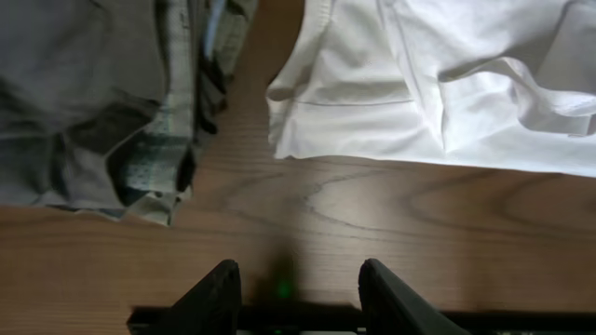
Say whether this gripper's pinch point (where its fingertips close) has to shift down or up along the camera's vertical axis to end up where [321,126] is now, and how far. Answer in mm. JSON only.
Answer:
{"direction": "up", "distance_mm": 69}

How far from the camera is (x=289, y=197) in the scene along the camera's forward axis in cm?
32.5

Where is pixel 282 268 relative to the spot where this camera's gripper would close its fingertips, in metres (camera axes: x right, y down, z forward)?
(-0.021, 0.089, 0.271)

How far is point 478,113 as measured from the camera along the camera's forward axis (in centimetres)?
25.9

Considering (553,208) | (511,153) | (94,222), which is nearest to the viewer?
(511,153)

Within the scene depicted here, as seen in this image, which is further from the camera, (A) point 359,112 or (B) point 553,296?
(B) point 553,296

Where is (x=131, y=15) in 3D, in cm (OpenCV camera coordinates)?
(-10.6, -9.6, 18.8)

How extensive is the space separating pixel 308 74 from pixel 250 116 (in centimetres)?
6.9

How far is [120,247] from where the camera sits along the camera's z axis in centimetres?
37.0

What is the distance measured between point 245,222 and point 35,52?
0.23 meters

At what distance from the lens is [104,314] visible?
42.3cm

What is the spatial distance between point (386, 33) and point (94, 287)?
1.526 feet

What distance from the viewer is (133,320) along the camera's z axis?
41.8cm

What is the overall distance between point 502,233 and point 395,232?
0.12 m

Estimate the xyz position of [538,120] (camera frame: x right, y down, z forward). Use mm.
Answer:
(172, -34, 216)

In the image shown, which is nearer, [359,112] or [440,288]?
[359,112]

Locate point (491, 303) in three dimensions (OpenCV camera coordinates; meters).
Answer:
(0.236, 0.169, 0.371)

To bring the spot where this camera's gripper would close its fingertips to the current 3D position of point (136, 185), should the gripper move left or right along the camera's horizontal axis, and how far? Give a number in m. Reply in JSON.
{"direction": "left", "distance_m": 0.127}

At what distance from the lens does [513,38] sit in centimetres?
24.0

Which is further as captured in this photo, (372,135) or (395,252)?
(395,252)

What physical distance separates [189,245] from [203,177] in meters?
0.10

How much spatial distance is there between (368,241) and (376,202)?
0.170 feet

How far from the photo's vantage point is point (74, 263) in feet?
1.26

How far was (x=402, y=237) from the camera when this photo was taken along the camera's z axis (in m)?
0.34

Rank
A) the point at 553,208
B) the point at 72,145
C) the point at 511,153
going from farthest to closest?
the point at 553,208 → the point at 511,153 → the point at 72,145

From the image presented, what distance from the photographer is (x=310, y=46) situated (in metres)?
0.26

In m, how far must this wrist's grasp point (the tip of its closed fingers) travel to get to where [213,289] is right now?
0.03
